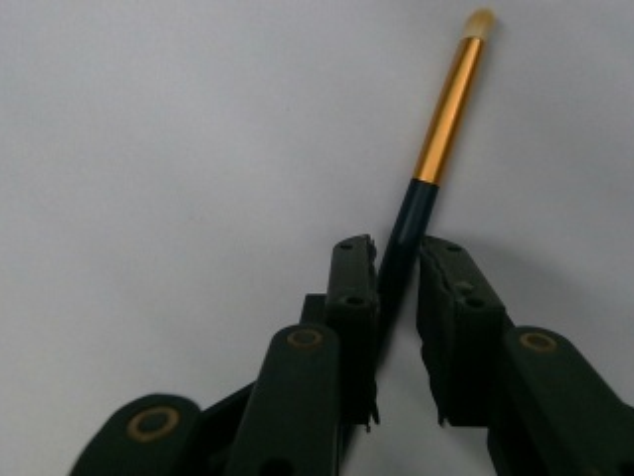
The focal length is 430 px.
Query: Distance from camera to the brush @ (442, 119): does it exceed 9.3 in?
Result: no
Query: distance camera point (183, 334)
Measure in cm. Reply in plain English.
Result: Relative to the camera, point (183, 334) sits at a depth of 12.3 cm.
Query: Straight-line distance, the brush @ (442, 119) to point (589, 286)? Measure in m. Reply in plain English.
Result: Taking depth into account, the brush @ (442, 119) and point (589, 286) are 0.055 m apart.
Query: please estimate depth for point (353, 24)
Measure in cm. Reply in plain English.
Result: The distance from the camera to point (353, 24) is 10.7 cm.
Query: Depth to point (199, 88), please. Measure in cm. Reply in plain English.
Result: The camera is separated from point (199, 88) by 11.6 cm.
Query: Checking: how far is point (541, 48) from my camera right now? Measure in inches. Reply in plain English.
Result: Point (541, 48) has a depth from the camera of 3.9 in.
